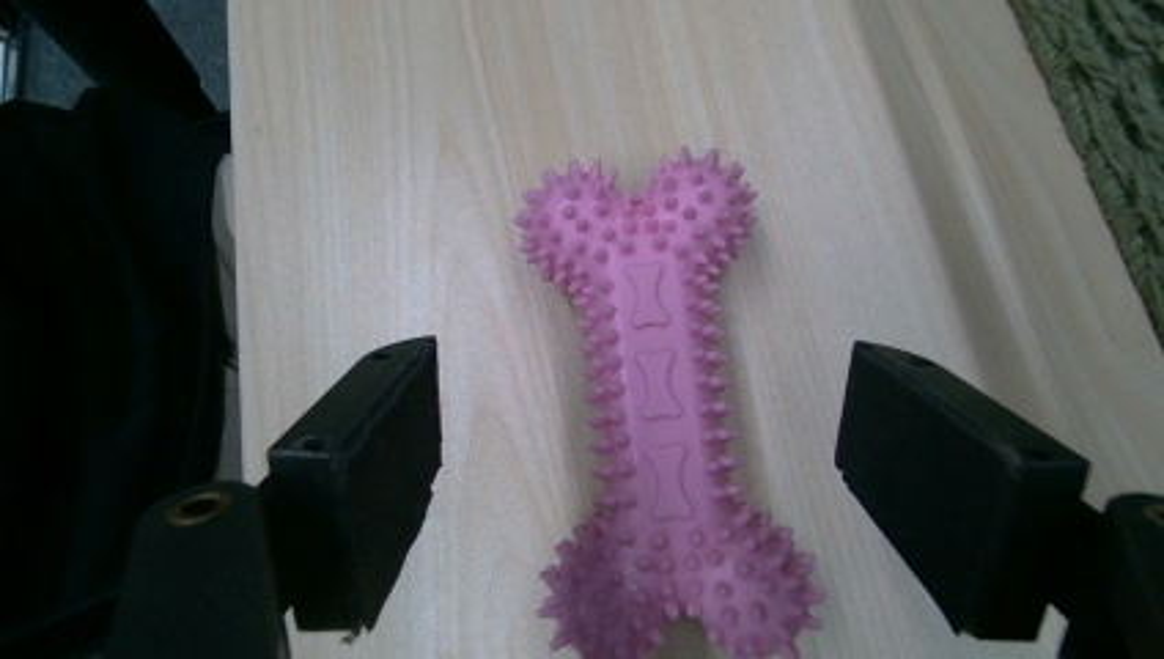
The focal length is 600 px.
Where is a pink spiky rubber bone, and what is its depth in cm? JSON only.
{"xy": [676, 553], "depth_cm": 12.2}
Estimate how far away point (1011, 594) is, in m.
0.068
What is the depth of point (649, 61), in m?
0.183
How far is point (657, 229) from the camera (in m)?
0.143
